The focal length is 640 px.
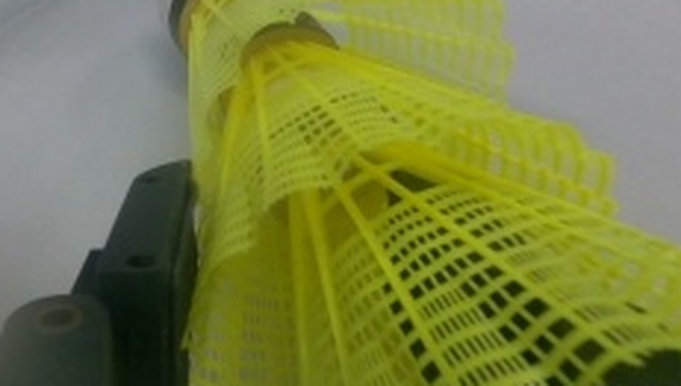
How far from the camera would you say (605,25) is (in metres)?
0.18

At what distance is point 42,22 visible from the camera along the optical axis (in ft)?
0.54

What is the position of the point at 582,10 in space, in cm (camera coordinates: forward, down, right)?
(18.6, -5.0, 6.5)

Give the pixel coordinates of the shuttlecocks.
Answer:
[378, 157]

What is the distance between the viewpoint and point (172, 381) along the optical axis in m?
0.07

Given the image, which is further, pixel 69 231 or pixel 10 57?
pixel 10 57

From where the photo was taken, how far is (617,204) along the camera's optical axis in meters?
0.14

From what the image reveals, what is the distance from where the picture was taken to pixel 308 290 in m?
0.08

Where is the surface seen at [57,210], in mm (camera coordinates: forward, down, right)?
(131, 4, -61)

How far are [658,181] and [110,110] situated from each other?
12.6cm

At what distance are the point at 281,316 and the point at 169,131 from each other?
7.6 centimetres

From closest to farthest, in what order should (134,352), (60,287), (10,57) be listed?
(134,352) → (60,287) → (10,57)

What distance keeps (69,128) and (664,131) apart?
0.460ft

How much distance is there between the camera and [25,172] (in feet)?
0.45

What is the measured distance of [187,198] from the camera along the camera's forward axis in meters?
0.09

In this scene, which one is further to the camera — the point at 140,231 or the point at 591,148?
the point at 591,148

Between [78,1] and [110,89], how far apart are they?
0.123 ft

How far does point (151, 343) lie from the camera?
0.07m
